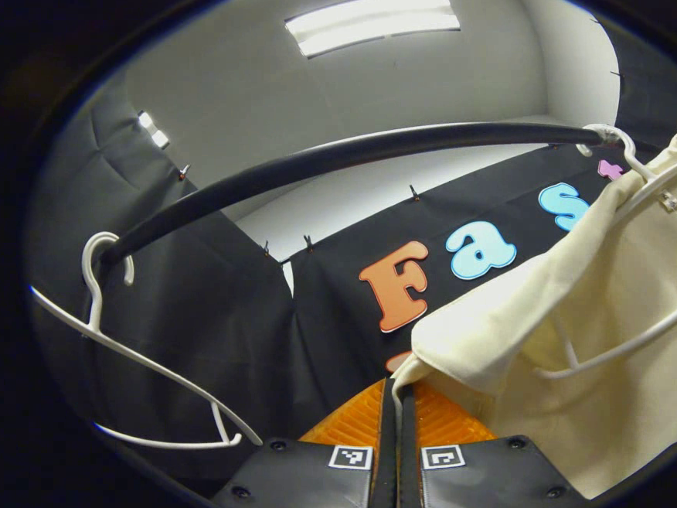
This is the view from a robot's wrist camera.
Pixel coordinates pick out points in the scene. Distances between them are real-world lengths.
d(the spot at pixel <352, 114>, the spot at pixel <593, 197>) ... 61.7 inches.
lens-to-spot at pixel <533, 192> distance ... 25.4 inches.
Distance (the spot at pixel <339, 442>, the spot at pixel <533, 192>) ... 37.3 inches.
